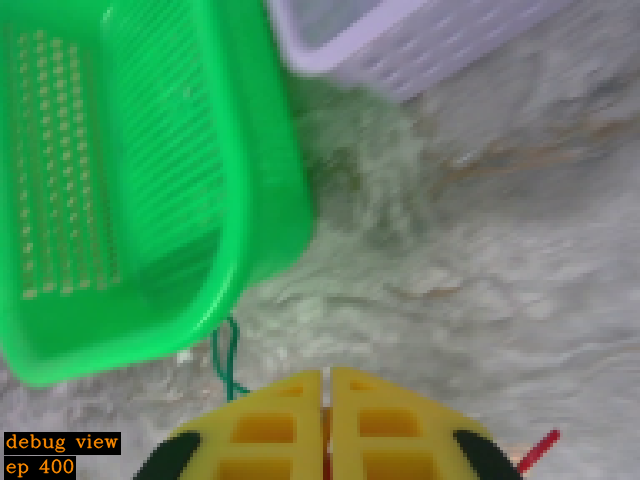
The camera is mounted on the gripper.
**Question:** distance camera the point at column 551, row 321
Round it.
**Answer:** The point at column 551, row 321 lies at roughly 17cm from the camera.

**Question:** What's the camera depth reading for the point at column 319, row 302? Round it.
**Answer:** The range from the camera to the point at column 319, row 302 is 24cm.

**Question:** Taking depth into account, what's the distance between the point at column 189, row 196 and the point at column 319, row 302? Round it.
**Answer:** Between the point at column 189, row 196 and the point at column 319, row 302, the distance is 14cm.

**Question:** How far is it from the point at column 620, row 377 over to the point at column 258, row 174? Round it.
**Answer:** Measured point to point, the point at column 620, row 377 and the point at column 258, row 174 are 17cm apart.

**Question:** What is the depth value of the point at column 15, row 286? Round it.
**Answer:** Along the camera's viewing axis, the point at column 15, row 286 is 28cm out.

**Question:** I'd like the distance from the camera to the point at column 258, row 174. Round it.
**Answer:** In this image, the depth of the point at column 258, row 174 is roughly 15cm.

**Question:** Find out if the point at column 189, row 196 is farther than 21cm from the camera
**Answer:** Yes.

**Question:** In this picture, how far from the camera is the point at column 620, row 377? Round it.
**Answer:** Measured from the camera, the point at column 620, row 377 is 16cm away.

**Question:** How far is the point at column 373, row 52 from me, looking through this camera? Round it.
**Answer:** In this image, the depth of the point at column 373, row 52 is roughly 15cm.

